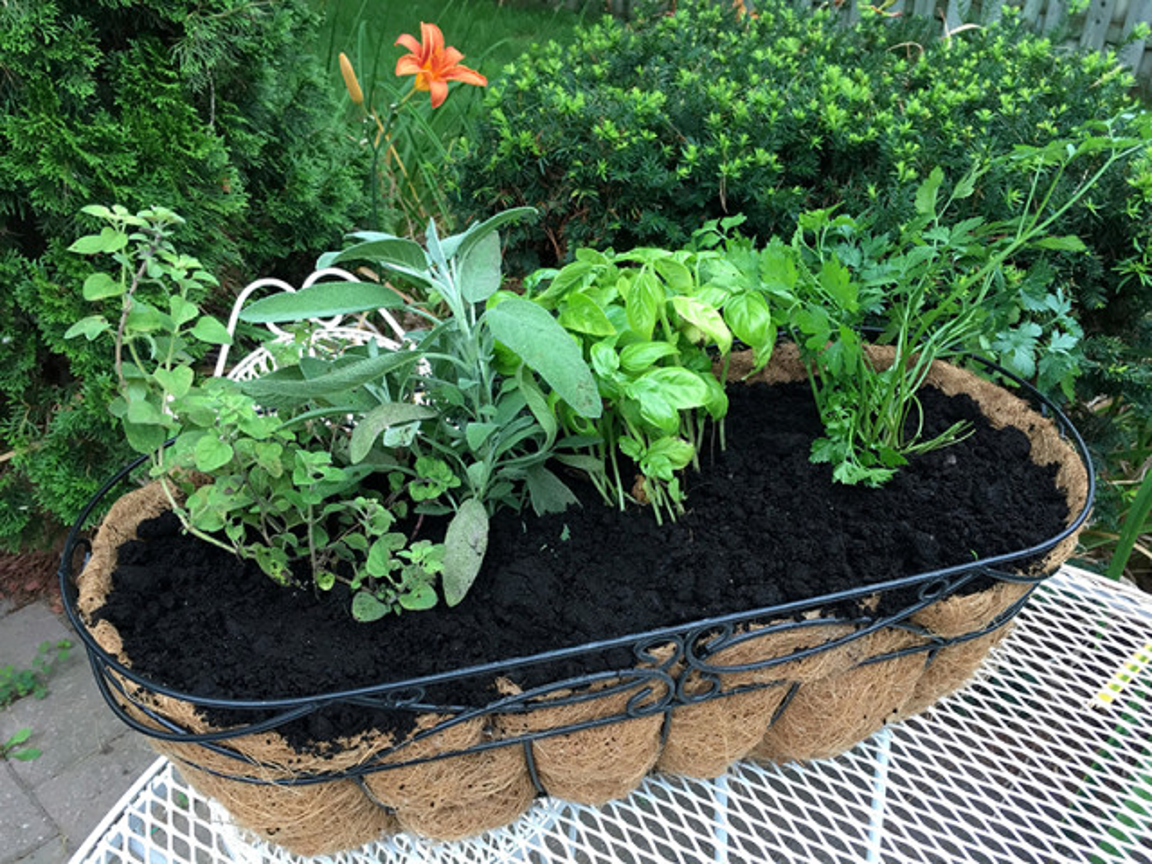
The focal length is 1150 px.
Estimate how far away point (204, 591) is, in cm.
85.9
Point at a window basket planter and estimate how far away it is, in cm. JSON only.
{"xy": [594, 713], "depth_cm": 78.4}
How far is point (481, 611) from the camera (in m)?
0.838
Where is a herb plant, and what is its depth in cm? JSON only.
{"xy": [245, 436], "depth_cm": 84.2}
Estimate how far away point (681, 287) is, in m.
0.893
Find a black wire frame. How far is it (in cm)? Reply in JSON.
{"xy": [636, 688], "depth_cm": 78.2}
